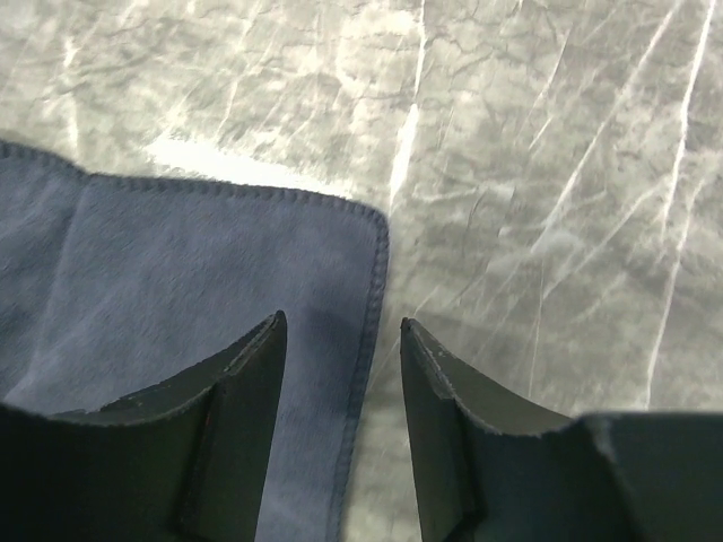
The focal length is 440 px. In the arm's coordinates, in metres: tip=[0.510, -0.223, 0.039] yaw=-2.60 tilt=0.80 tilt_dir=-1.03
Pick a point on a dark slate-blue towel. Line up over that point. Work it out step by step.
Dark slate-blue towel: pixel (133, 277)
Going straight down, the gripper lands at: (344, 315)
Error right in the image ≈ -0.083 m
Error up in the image ≈ 0.013 m
Image right, in the arm's axes = (cos(yaw), sin(yaw)) = (cos(-2.60), sin(-2.60)) = (-0.857, -0.516)
Image up, in the arm's axes = (-sin(yaw), cos(yaw)) = (0.516, -0.857)
Move = error right × image right + error up × image up = -0.083 × (-0.857, -0.516) + 0.013 × (0.516, -0.857) = (0.078, 0.032) m
Goal = tip + move = (0.510, -0.223) + (0.078, 0.032) = (0.588, -0.191) m
Length of the move = √(0.078² + 0.032²) = 0.084 m
Lined up before moving (within 0.02 m)? 0.084 ≥ 0.02, so no
